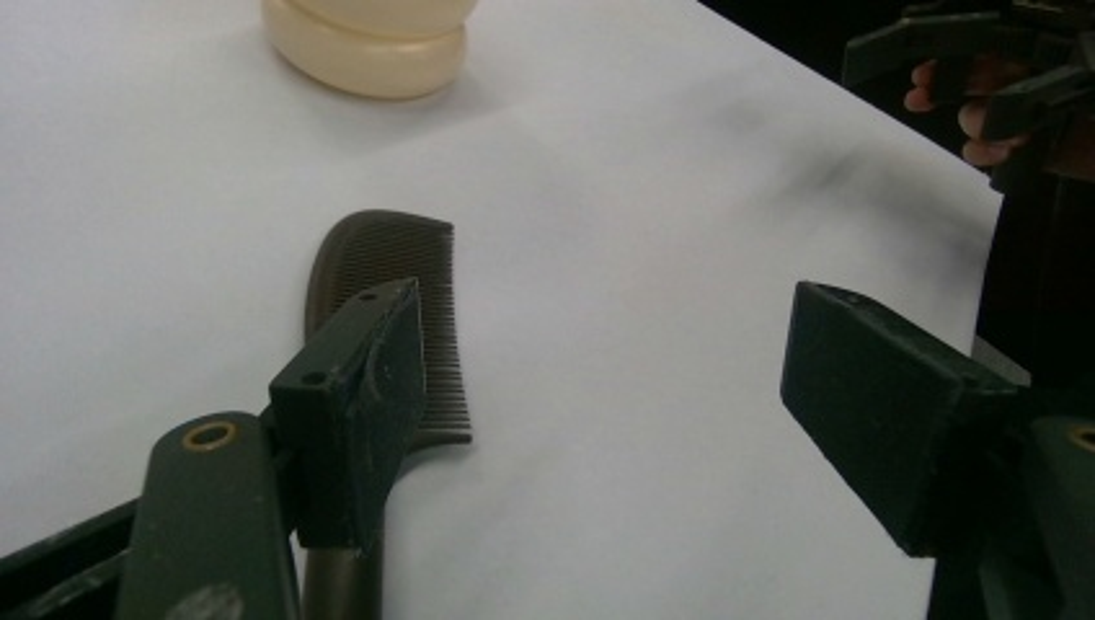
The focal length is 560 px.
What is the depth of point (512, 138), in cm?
30.2
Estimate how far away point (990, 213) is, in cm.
43.6
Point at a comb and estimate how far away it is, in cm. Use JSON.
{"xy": [373, 251], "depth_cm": 21.5}
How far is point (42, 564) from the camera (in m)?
0.058
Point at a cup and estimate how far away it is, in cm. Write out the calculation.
Position in the image: (368, 40)
Edge pixels: (277, 50), (463, 50)
Span in the image = 463 − 277 = 186 px
True span ≈ 9.0 cm
Distance = focal length × true span / span in the image = 560 × 9.0 / 186 = 27.1 cm
